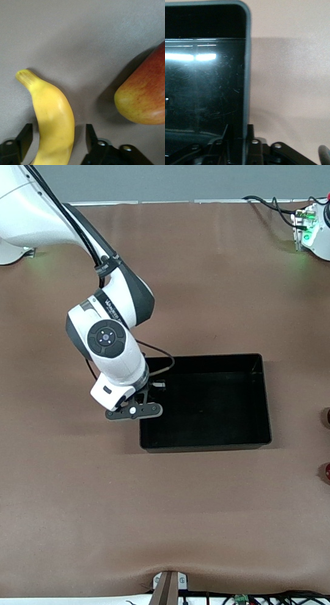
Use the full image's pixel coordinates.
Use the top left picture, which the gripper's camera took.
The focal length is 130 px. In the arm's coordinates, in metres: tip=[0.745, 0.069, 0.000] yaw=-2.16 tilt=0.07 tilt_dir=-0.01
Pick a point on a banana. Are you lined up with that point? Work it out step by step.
Banana: at (53, 120)
Going straight down, the gripper lands at: (58, 134)
Error right in the picture ≈ -0.002 m
Error up in the picture ≈ 0.026 m
Picture right, in the arm's axes = (cos(yaw), sin(yaw)) = (cos(-2.16), sin(-2.16)) = (-0.556, -0.831)
Picture up, in the arm's axes = (-sin(yaw), cos(yaw)) = (0.831, -0.556)
Move = error right × picture right + error up × picture up = -0.002 × (-0.556, -0.831) + 0.026 × (0.831, -0.556) = (0.023, -0.013) m
Goal = tip + move = (0.745, 0.069) + (0.023, -0.013) = (0.768, 0.056) m
Distance to move = √(0.023² + (-0.013)²) = 0.026 m
Lined up (within 0.02 m)? 0.026 ≥ 0.02, so no
